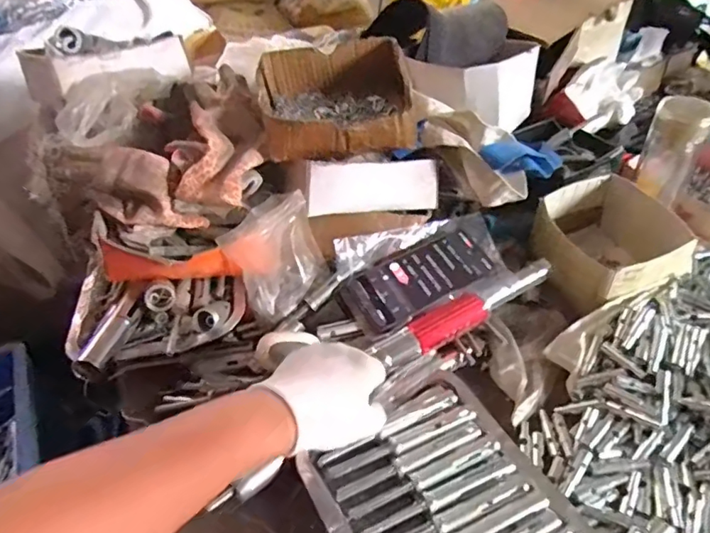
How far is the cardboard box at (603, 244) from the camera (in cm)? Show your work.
Endpoints: (550, 280), (686, 225)
Real span: about 18.5 cm
Apparent span = sqrt((686 - 550)^2 + (280 - 225)^2) = 147 px
Focal length: about 520 px
Depth = focal length * real span / apparent span = 520 * 18.5 / 147 = 65.4 cm
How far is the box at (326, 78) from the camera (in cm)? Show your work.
Endpoints: (260, 111), (412, 90)
Real span: about 18.3 cm
Apparent span = sqrt((412 - 260)^2 + (111 - 90)^2) = 153 px
Depth = focal length * real span / apparent span = 520 * 18.3 / 153 = 62.2 cm
